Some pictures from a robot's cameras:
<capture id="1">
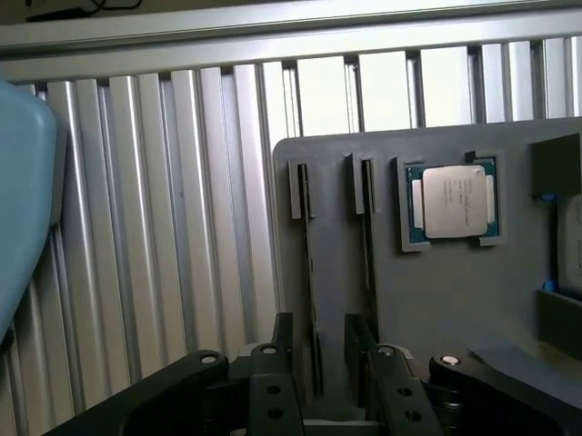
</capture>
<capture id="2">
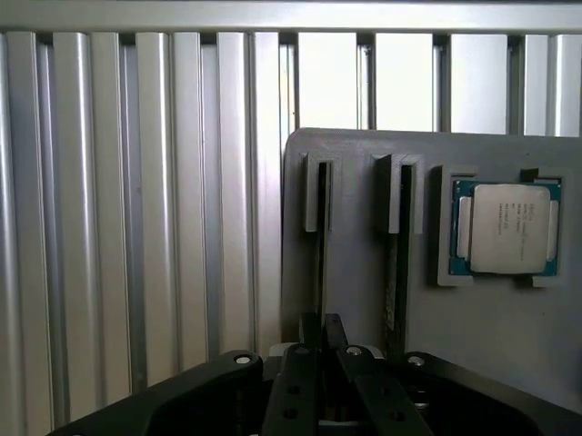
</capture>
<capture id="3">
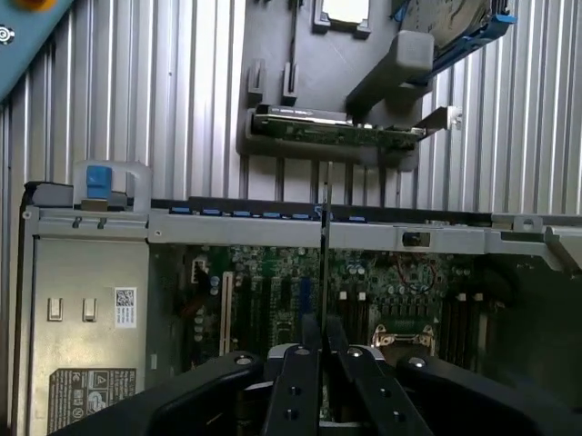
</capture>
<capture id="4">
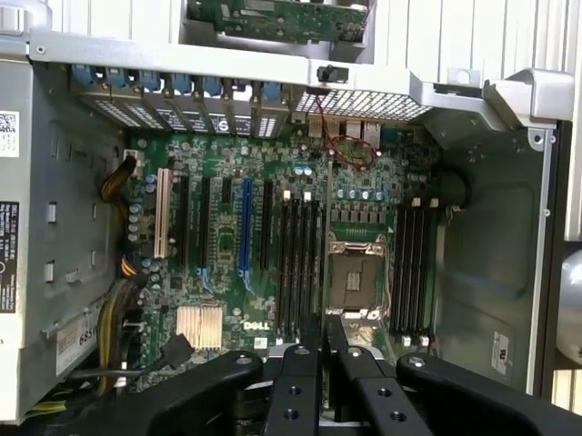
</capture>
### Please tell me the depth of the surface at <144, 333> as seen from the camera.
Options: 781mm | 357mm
357mm

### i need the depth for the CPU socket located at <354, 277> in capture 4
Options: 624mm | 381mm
381mm

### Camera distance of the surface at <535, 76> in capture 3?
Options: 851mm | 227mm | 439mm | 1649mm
439mm

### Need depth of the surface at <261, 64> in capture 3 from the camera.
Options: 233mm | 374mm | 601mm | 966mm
374mm

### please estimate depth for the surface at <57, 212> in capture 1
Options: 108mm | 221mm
221mm

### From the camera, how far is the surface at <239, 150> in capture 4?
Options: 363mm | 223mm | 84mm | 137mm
363mm

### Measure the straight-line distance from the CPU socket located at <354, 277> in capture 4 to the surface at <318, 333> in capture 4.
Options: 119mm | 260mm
260mm

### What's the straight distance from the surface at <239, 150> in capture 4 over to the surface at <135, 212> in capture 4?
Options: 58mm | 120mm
120mm

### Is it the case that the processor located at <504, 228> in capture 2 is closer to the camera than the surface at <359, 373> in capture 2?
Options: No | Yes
No

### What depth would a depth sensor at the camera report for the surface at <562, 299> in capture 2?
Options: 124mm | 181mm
181mm

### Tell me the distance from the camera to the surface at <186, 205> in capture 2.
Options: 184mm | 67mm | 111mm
184mm

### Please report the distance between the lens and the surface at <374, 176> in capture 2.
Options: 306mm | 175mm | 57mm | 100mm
175mm

